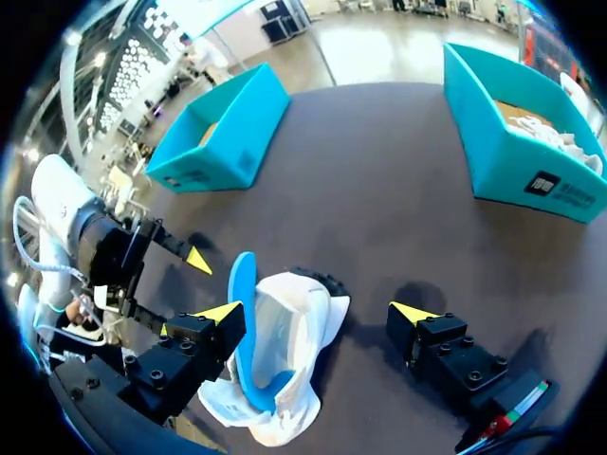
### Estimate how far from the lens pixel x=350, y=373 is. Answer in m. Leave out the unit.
0.219

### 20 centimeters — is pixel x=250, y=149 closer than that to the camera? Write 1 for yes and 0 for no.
0

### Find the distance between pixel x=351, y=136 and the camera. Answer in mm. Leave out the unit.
345

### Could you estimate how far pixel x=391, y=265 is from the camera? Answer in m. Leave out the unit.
0.250

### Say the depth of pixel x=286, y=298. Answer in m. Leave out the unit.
0.166

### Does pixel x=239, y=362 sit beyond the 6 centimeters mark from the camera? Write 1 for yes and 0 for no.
1

